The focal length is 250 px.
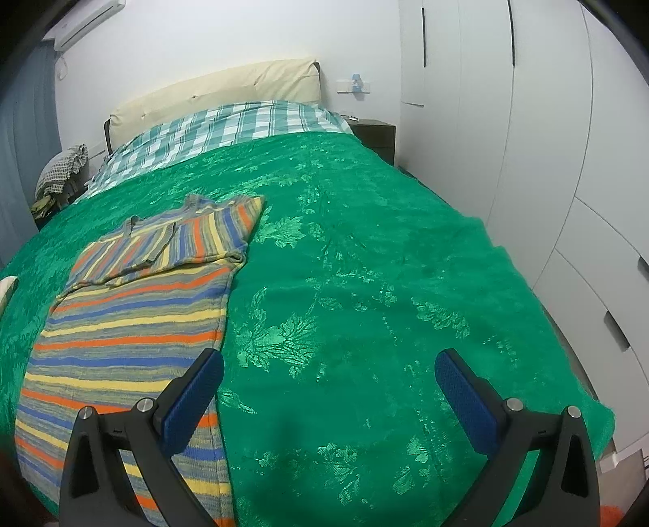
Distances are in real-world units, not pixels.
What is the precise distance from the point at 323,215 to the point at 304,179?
159mm

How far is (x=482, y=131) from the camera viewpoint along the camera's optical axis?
80.3 cm

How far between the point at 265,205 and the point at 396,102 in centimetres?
173.5

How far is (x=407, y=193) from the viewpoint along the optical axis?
39.1 cm

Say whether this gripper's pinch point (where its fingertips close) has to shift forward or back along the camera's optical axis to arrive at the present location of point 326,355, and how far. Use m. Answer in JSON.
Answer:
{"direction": "forward", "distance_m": 0.055}

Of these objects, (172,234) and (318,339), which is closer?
(318,339)

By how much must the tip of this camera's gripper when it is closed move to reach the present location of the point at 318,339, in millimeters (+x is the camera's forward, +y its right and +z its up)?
(67, -9, -12)

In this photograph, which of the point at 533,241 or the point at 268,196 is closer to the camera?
the point at 268,196

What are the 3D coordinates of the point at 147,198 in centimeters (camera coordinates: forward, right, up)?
(51.5, -48.5, 21.7)

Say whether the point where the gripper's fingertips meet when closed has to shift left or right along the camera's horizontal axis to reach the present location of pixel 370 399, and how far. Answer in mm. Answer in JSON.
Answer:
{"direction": "right", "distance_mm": 28}

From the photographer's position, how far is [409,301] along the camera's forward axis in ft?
0.714

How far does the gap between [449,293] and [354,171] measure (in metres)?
0.349

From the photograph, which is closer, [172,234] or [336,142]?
[172,234]

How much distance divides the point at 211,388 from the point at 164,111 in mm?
1841

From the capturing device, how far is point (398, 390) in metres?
0.160

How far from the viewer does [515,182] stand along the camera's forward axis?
2.330ft

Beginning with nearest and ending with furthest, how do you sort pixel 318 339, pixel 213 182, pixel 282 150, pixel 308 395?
pixel 308 395, pixel 318 339, pixel 213 182, pixel 282 150

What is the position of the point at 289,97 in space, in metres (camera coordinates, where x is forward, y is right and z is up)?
(1.239, -0.246, 1.124)

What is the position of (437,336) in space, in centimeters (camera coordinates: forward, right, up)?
(18.9, 9.0, -4.7)

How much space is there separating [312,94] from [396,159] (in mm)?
817

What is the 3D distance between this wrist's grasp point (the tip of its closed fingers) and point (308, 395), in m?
0.058

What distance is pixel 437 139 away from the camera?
46.27 inches

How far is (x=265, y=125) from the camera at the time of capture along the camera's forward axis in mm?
1064

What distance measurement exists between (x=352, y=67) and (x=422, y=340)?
1.883m

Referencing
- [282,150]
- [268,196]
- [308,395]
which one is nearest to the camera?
[308,395]

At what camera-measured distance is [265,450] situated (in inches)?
5.15

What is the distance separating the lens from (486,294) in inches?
8.58
